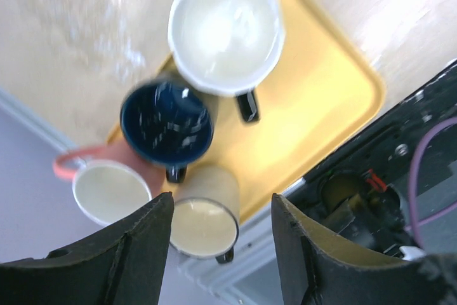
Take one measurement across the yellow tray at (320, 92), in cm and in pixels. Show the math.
Real size ≈ 21.0 cm
Edge pixels: (234, 172), (344, 37)
Size in the image = √((344 - 234)² + (172 - 37)²) = 174 px
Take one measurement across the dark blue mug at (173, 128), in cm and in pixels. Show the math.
Real size ≈ 8.8 cm
Edge pixels: (132, 92), (202, 154)
Size in the image = √((202 - 132)² + (154 - 92)²) = 94 px
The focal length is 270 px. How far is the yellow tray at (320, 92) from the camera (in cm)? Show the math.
Distance from the camera = focal length · real size / size in the image = 270 · 21.0 / 174 = 32.6 cm
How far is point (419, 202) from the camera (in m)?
0.376
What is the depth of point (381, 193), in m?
0.367
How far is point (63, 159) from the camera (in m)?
0.303
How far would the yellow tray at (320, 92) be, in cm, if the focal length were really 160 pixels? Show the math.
Distance from the camera = focal length · real size / size in the image = 160 · 21.0 / 174 = 19.3 cm
